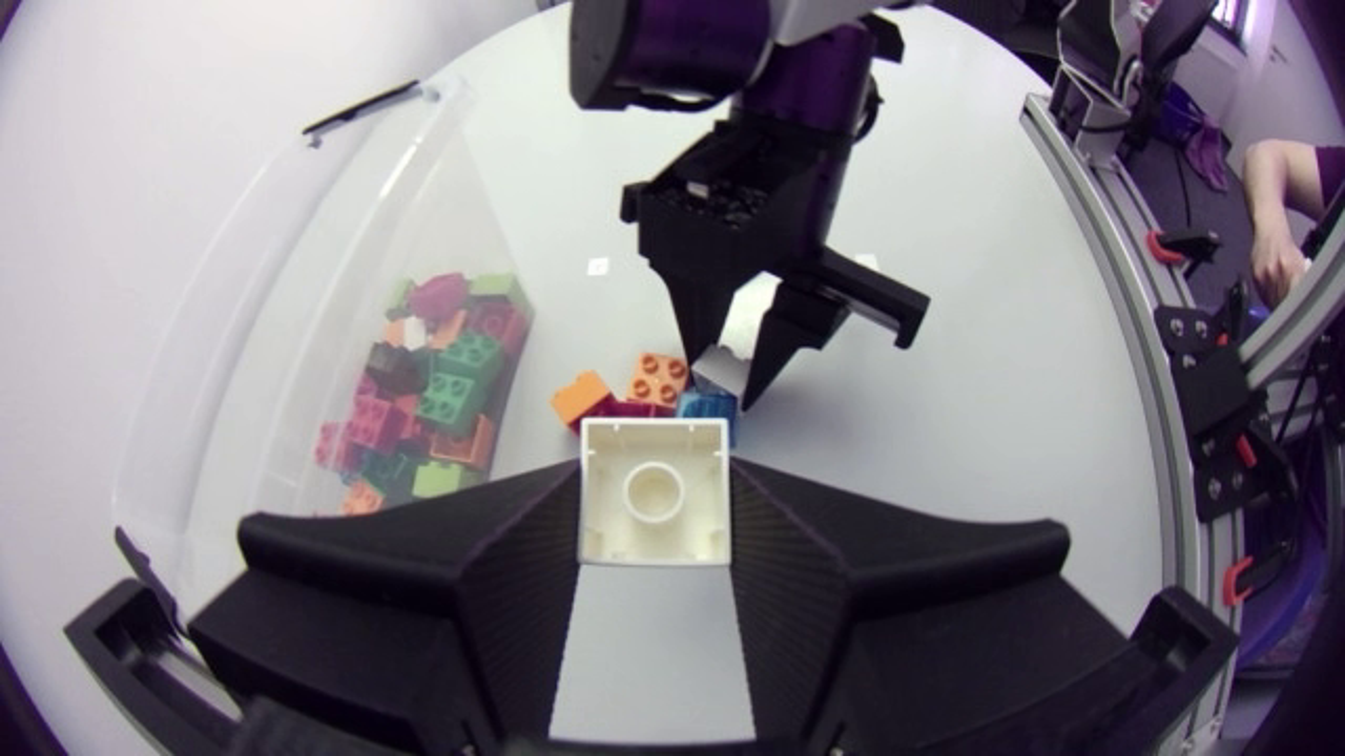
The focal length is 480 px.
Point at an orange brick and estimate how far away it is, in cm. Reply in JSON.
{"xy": [660, 370], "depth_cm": 27.6}
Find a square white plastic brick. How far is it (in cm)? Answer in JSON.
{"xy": [656, 460], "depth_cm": 10.4}
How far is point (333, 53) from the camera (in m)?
0.508
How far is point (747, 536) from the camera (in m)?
0.080
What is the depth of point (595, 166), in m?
0.418
